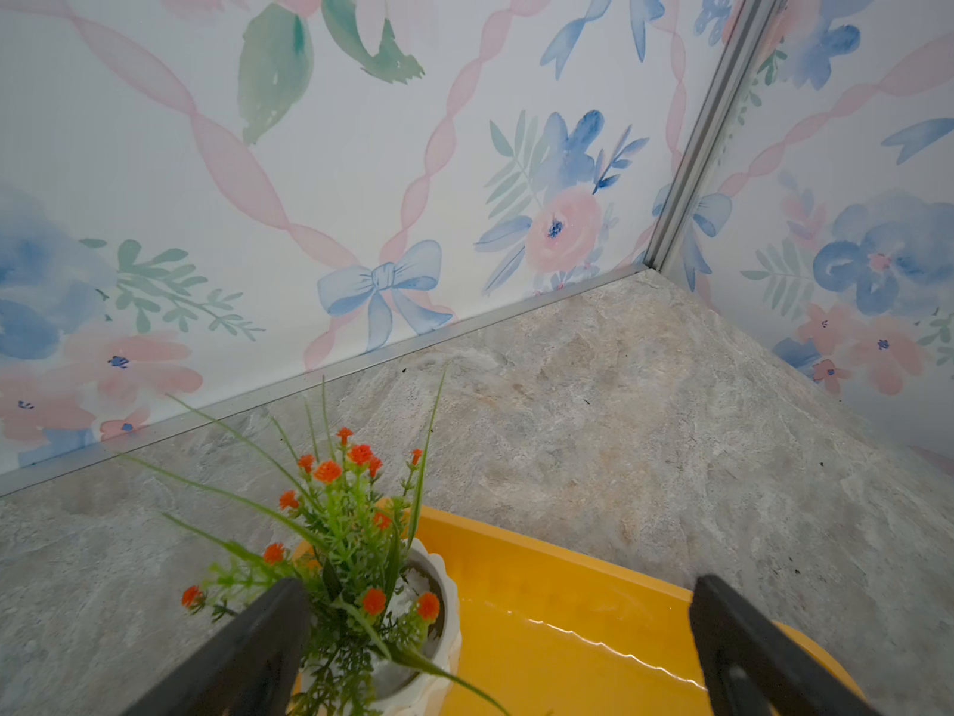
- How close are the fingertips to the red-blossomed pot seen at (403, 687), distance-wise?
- around 0.157 m
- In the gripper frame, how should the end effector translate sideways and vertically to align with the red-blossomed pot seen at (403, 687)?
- 0.049 m left, 0.140 m down
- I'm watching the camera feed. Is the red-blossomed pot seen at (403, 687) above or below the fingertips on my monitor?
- below
